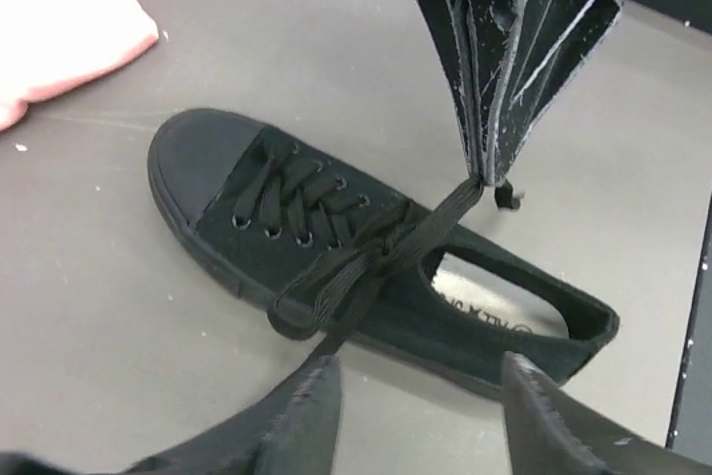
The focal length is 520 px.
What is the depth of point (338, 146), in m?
0.323
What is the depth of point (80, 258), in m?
0.278
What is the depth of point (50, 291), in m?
0.270
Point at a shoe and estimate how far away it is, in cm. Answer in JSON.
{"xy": [295, 230], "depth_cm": 24.9}
